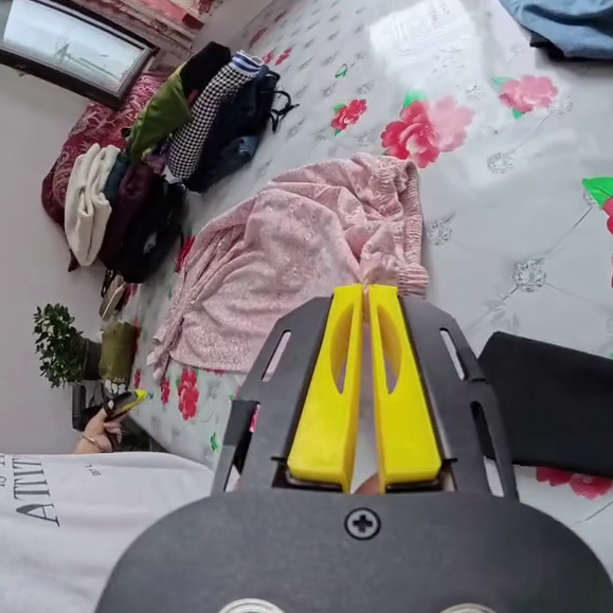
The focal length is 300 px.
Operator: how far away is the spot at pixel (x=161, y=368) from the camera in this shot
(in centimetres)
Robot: ~98.7 centimetres.
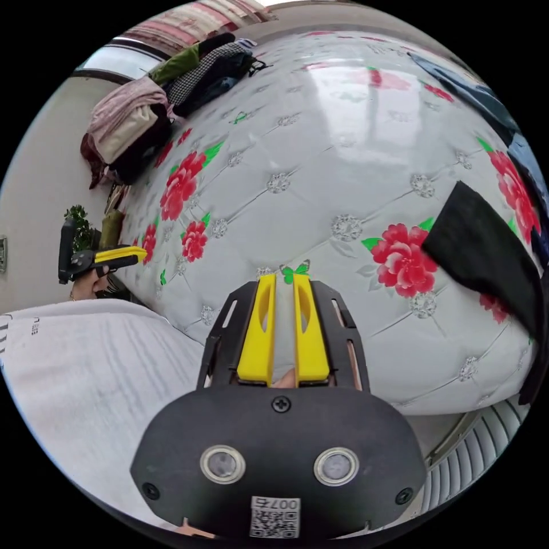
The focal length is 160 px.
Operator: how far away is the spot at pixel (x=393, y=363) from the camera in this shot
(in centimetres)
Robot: ~15.7 centimetres.
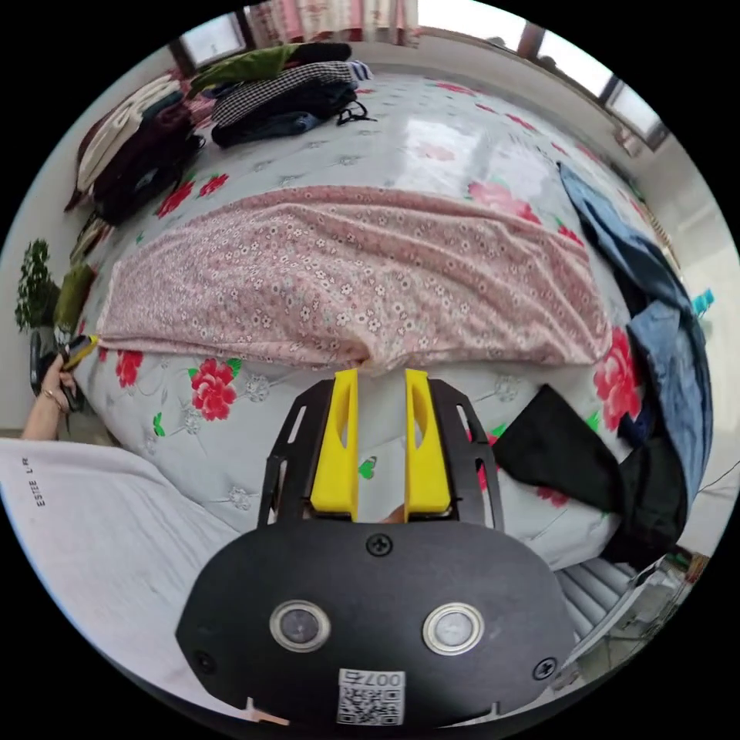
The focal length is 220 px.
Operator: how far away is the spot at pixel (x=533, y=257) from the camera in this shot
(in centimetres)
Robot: ~25.1 centimetres.
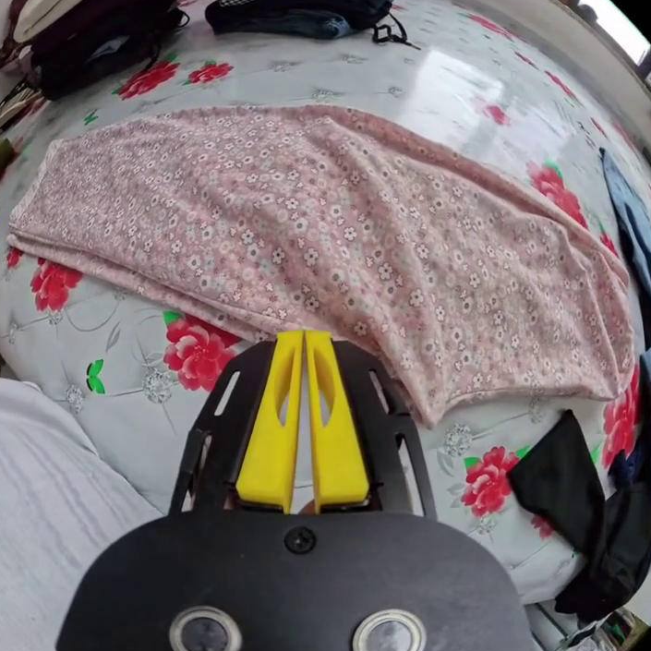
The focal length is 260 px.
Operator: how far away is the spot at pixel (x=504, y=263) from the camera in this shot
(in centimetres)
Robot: ~27.9 centimetres.
